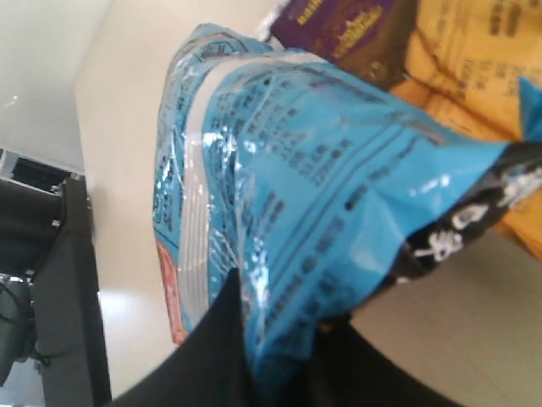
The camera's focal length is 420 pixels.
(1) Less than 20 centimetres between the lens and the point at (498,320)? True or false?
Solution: true
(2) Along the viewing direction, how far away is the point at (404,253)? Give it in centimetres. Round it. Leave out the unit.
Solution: 7
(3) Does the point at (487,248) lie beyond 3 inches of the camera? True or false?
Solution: true
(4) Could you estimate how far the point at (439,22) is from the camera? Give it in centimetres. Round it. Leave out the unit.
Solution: 11
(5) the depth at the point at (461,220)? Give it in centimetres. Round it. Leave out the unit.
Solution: 7
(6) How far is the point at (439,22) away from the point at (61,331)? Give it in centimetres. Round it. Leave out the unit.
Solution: 49
